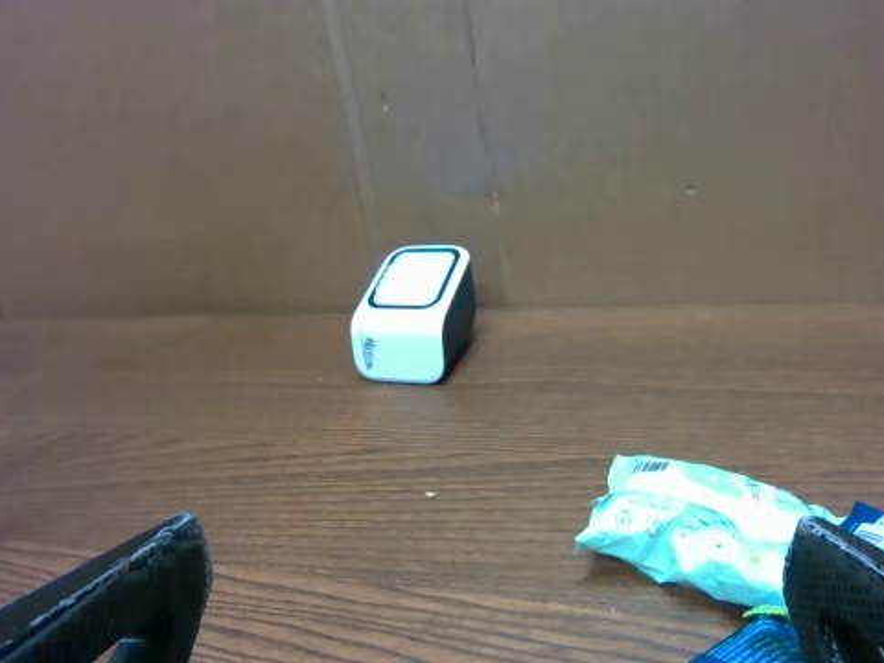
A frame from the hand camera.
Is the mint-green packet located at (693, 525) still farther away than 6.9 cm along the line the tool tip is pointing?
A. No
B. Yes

B

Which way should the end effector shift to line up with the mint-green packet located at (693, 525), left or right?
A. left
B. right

B

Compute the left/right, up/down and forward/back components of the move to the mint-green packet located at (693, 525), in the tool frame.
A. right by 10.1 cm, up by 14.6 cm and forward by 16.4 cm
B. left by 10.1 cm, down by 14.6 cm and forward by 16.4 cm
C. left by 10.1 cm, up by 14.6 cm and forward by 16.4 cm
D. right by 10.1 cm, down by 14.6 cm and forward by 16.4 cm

D

